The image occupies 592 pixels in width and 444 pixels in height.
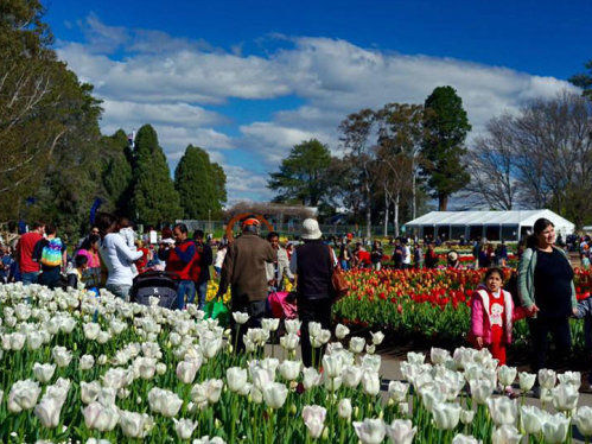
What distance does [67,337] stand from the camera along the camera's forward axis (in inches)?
220

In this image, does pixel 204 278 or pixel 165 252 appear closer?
pixel 204 278

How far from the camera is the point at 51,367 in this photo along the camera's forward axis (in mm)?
3207

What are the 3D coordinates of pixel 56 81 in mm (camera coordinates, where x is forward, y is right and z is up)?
(38283, -12173, 7143)

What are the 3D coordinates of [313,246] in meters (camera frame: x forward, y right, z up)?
(6.83, 0.16, -0.22)

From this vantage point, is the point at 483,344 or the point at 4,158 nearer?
the point at 483,344

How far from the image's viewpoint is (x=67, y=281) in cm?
1178

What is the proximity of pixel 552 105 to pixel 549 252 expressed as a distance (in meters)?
41.8

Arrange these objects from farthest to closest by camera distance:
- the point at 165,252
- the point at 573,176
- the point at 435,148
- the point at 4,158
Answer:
1. the point at 435,148
2. the point at 573,176
3. the point at 4,158
4. the point at 165,252

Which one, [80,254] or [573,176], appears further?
[573,176]

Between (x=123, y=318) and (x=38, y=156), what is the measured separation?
106 feet

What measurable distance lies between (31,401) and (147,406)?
997mm

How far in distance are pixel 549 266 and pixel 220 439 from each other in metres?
5.10

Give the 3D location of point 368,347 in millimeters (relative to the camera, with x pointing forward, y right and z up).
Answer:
(4526, 437, -756)

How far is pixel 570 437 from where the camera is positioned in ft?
9.56

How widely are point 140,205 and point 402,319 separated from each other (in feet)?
207

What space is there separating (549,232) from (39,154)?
33596 mm

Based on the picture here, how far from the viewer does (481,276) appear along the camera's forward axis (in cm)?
1461

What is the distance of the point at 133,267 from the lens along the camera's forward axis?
8030mm

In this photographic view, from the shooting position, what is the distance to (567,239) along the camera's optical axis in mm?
40939

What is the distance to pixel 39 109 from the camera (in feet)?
126

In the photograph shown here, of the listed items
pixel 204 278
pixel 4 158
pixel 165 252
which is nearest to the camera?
pixel 204 278

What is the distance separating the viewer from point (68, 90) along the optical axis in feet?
140
